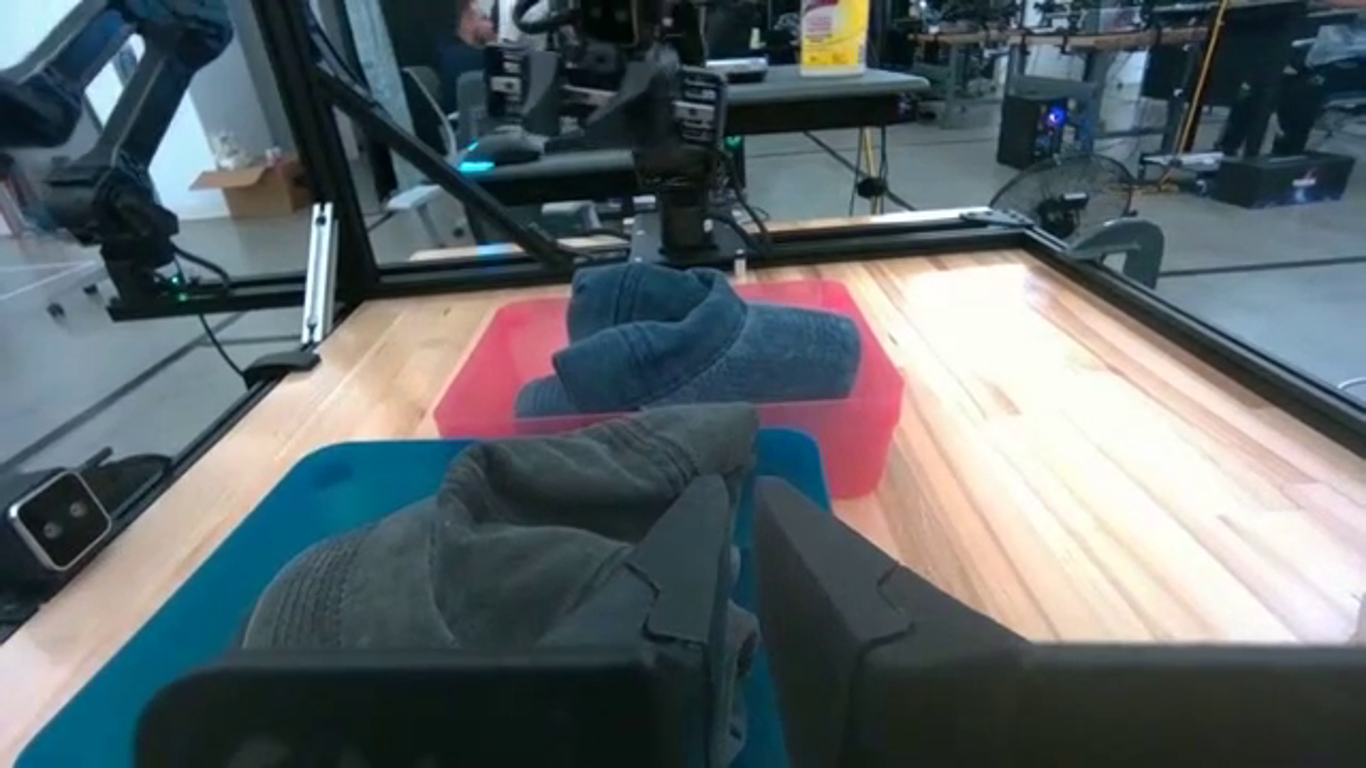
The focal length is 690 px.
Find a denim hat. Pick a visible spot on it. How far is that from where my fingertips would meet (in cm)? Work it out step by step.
Where the fingertips would meet: at (745, 504), depth ≈ 10.9 cm
Denim hat: at (675, 344), depth ≈ 38.8 cm
Forward = object depth − fingertip depth = 38.8 − 10.9 = 27.9 cm
Right of the fingertips ≈ -1.2 cm
Down from the fingertips ≈ -4.3 cm
Distance = √(forward² + right² + down²) = √(27.9² + (-1.2)² + (-4.3)²) = 28.3 cm
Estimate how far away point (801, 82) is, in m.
1.064
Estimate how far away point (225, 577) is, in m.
0.282
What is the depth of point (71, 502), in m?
0.381
